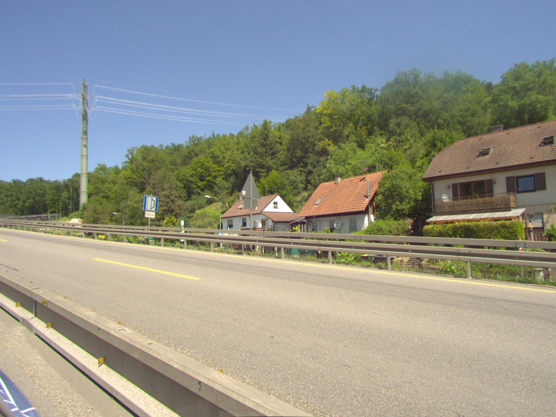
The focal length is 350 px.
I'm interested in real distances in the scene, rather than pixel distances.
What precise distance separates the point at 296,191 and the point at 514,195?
55.1m

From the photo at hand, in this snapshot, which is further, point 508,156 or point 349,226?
point 349,226

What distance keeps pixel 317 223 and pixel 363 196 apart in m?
6.91

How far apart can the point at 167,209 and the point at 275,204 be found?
58.8ft

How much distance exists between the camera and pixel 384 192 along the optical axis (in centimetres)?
3363

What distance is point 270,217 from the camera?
164 ft

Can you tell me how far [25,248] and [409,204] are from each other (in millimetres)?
29921

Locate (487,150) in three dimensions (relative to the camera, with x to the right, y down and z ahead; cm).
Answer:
(1669, -450, 2777)

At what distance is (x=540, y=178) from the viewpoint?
24232mm

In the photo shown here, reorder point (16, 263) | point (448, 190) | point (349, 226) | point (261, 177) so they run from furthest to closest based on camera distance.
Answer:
point (261, 177)
point (349, 226)
point (448, 190)
point (16, 263)

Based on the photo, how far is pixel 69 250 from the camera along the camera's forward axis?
15.2m

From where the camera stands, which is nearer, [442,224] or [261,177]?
[442,224]

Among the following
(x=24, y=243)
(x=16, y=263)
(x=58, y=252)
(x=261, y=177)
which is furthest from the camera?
(x=261, y=177)

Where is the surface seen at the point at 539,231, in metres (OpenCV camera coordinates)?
(17.55, 1.53, 23.45)

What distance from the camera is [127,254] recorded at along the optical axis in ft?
43.7

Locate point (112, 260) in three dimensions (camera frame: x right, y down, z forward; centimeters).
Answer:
(-554, 170, 1159)

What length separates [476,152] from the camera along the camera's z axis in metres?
29.0

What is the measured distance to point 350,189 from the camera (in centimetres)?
4026

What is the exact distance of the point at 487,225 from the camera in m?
22.9

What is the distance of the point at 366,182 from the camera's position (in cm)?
3920

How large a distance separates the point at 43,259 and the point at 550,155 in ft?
97.8

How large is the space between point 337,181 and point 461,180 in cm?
1707

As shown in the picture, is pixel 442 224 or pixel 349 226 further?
pixel 349 226
